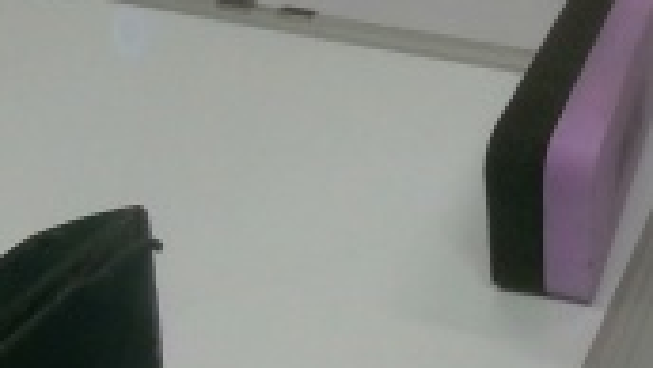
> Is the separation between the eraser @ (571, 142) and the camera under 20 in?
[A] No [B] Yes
B
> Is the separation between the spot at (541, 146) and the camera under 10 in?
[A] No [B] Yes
B
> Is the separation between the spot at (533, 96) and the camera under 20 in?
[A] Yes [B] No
A
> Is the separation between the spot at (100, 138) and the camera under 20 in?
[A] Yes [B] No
A
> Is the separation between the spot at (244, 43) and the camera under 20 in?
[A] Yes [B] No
A
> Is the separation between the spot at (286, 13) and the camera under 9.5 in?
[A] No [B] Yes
A
